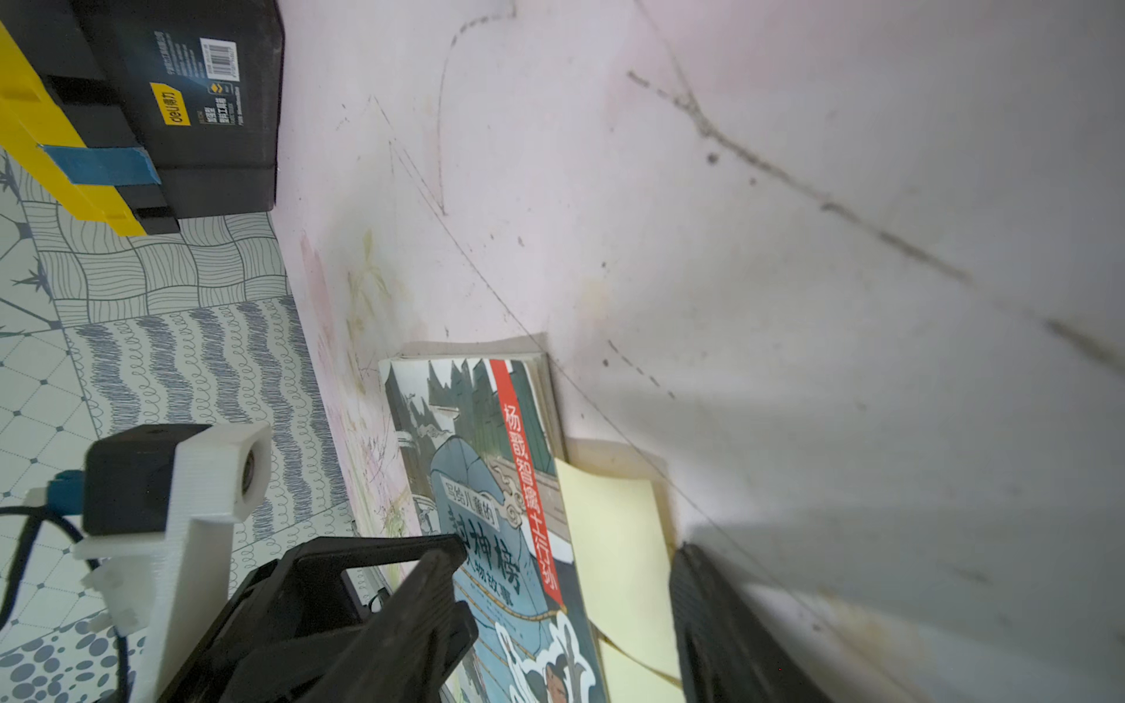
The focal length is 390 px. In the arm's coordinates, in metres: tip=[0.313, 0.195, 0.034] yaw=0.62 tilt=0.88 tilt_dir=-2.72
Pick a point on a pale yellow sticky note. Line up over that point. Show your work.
Pale yellow sticky note: at (623, 565)
Spot straight below the gripper: (625, 522)
Error right in the picture ≈ 0.000 m
Error up in the picture ≈ -0.014 m
Picture right, in the arm's axes = (cos(yaw), sin(yaw)) = (cos(0.62), sin(0.62)) = (0.814, 0.581)
Picture up, in the arm's axes = (-sin(yaw), cos(yaw)) = (-0.581, 0.814)
Move = error right × picture right + error up × picture up = 0.000 × (0.814, 0.581) + (-0.014) × (-0.581, 0.814) = (0.008, -0.011) m
New position = tip + move = (0.313, 0.195) + (0.008, -0.011) = (0.321, 0.184) m
Length of the move = √(0.008² + (-0.011)²) = 0.014 m
Lined up before the move (within 0.02 m)? 0.014 < 0.02, so yes
